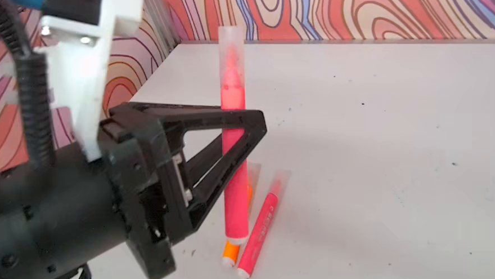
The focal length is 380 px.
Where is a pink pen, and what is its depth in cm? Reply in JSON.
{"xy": [247, 262], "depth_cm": 40.8}
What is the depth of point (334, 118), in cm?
54.0
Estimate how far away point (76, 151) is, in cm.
20.2
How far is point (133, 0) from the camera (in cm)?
19.0
